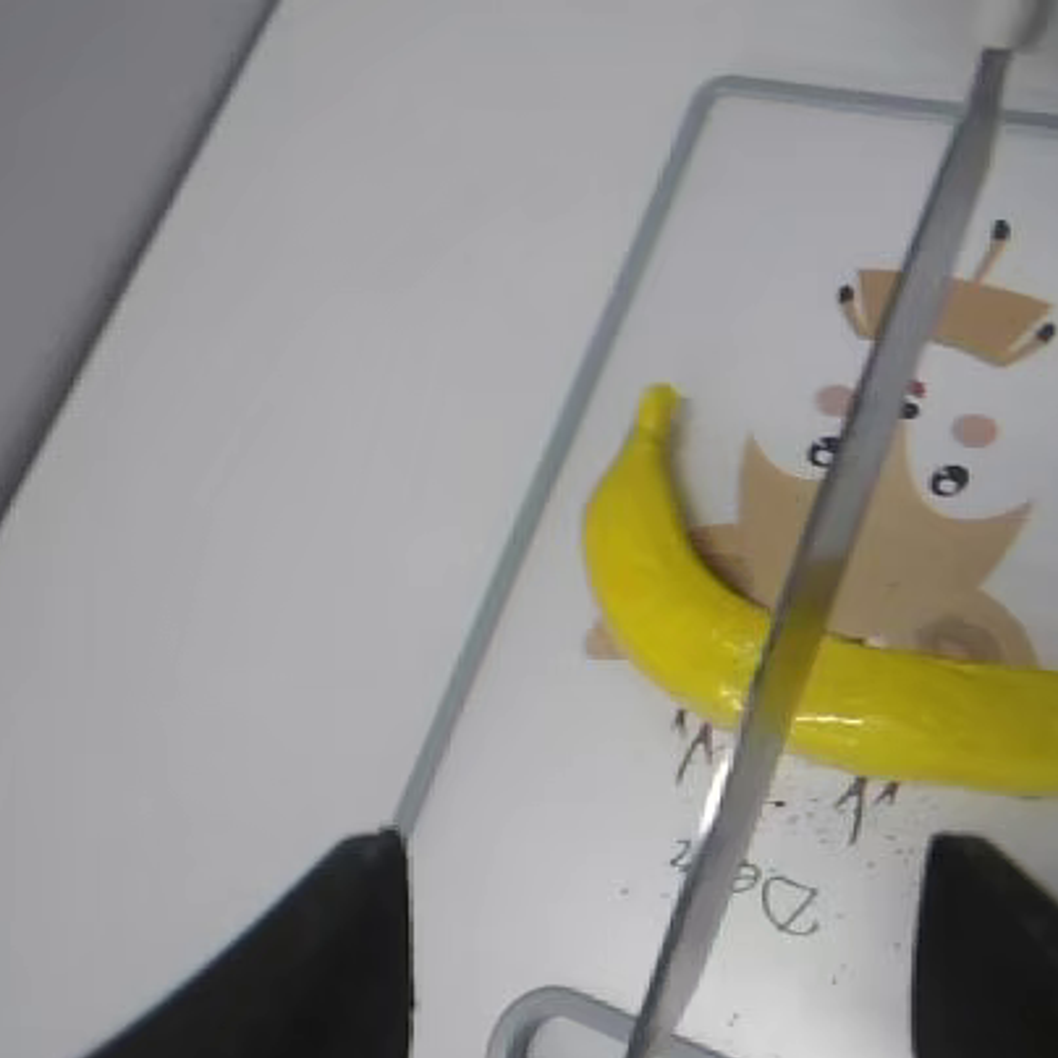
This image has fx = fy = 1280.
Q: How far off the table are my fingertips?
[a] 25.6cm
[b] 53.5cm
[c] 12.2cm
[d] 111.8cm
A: a
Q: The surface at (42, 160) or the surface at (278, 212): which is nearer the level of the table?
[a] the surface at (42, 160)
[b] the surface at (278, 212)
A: b
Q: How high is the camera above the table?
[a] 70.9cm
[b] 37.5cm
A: b
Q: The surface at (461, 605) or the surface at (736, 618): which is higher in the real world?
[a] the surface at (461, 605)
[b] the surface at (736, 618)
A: b
